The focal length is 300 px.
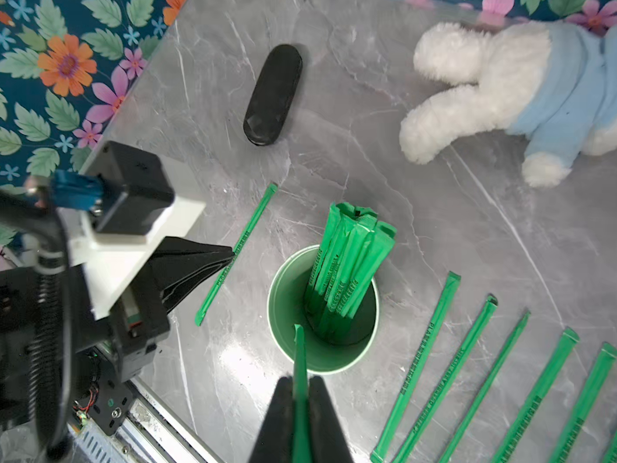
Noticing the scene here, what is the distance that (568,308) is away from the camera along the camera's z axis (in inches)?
14.31

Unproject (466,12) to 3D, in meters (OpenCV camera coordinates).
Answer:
(0.241, -0.314, 0.461)

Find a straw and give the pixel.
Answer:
[299,356]

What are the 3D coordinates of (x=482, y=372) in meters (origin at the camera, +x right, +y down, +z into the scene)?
(0.205, 0.156, 0.368)

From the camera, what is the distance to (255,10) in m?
0.55

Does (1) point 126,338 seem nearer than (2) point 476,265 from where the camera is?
Yes

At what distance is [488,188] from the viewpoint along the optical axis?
40.4 centimetres

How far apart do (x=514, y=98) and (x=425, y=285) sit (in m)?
0.22

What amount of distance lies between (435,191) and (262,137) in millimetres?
263

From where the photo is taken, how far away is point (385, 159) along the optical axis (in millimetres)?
441

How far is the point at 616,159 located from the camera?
1.249 ft

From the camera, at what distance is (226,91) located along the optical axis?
0.53 metres

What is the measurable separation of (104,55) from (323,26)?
434 millimetres

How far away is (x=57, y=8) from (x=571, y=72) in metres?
0.73

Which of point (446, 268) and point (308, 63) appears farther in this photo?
point (308, 63)

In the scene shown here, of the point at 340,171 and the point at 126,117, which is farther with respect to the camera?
the point at 126,117

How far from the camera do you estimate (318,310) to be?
35.4 centimetres

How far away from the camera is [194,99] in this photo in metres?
0.54
